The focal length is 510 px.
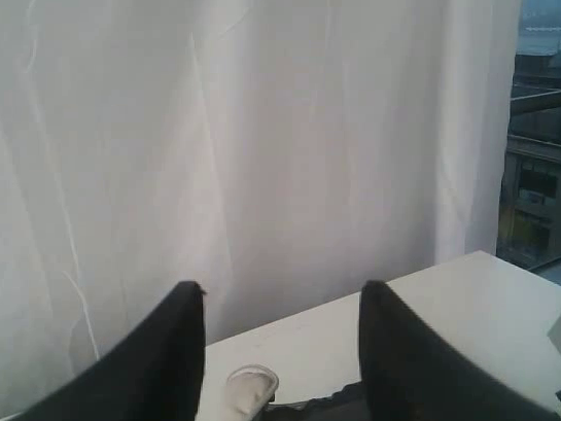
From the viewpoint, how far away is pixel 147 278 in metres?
0.742

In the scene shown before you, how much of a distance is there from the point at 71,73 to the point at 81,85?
0.018m

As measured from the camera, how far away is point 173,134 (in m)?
0.693

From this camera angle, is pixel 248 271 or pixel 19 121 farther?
pixel 248 271

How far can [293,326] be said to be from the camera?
0.792 m

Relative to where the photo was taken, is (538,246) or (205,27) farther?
(538,246)

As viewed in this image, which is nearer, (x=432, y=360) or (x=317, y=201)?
(x=432, y=360)

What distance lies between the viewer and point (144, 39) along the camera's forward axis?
0.637m

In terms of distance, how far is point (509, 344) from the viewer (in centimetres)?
71.9

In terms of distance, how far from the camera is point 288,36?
72.5 centimetres

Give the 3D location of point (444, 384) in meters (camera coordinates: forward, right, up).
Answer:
(0.077, 0.024, -0.025)

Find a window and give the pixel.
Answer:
(554, 164)

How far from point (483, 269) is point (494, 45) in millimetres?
398

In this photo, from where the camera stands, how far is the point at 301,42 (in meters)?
0.736

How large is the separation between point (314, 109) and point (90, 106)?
331mm

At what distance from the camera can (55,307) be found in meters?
0.691

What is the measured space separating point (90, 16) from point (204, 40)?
14.5 centimetres

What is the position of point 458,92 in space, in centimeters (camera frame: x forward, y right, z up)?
(89.3, 31.4, 20.9)
